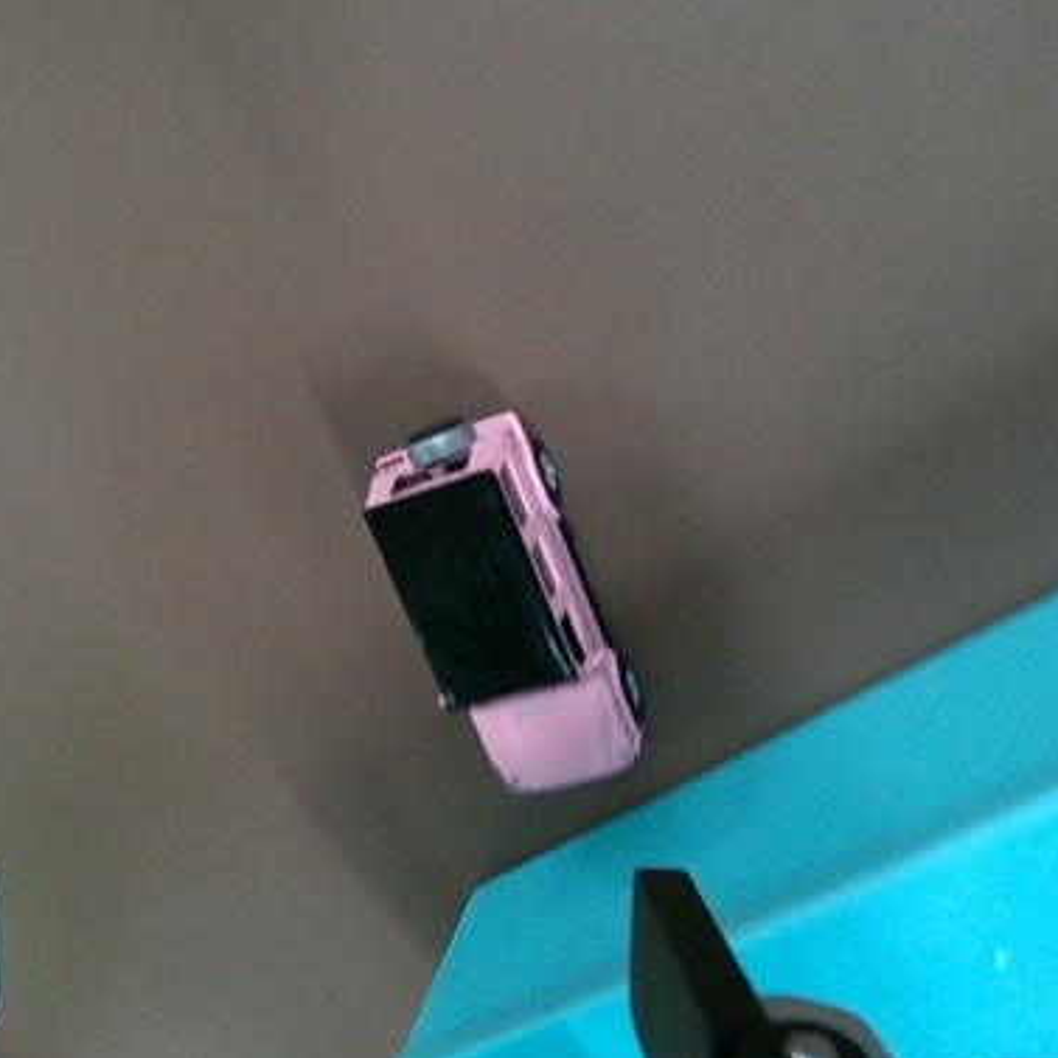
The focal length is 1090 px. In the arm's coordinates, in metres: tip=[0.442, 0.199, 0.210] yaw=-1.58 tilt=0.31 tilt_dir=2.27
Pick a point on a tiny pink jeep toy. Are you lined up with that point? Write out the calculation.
Tiny pink jeep toy: at (464, 503)
Going straight down, the gripper lands at: (485, 526)
Offset right in the image ≈ -0.006 m
Offset up in the image ≈ 0.006 m
Image right, in the arm's axes = (cos(yaw), sin(yaw)) = (cos(-1.58), sin(-1.58)) = (-0.009, -1.000)
Image up, in the arm's axes = (-sin(yaw), cos(yaw)) = (1.000, -0.009)
Move = offset right × image right + offset up × image up = -0.006 × (-0.009, -1.000) + 0.006 × (1.000, -0.009) = (0.006, 0.006) m
Target = tip + move = (0.442, 0.199) + (0.006, 0.006) = (0.448, 0.205) m
Length of the move = √(0.006² + 0.006²) = 0.008 m
Lined up (within 0.02 m)? 0.008 < 0.02, so yes
